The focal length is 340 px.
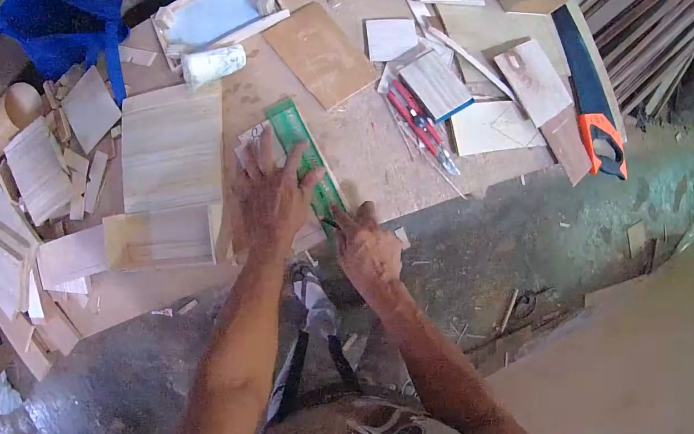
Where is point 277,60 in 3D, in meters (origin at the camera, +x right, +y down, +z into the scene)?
(-0.112, -0.260, 0.513)

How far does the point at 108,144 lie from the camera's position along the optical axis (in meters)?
0.494

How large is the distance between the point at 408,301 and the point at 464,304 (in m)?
1.074

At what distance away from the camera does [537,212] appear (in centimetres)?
140.6

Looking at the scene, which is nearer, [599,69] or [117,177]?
[117,177]

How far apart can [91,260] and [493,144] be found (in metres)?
0.737

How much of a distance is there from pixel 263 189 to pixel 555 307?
1.559 m

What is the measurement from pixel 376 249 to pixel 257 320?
0.621 feet

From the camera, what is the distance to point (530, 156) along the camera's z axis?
560 millimetres

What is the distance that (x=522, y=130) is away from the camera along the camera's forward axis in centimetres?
54.7

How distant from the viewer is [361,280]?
1.513 feet

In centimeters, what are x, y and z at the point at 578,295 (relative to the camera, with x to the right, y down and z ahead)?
(121.3, 36.2, 144.9)

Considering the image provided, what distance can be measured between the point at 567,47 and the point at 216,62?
678 mm

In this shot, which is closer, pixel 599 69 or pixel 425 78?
pixel 425 78

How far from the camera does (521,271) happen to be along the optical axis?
1.413 m

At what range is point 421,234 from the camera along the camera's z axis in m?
1.360

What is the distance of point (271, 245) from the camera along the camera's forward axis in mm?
433

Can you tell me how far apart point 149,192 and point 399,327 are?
448 millimetres

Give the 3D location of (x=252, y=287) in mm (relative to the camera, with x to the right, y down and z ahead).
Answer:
(-109, 80, 378)

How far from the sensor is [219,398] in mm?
264
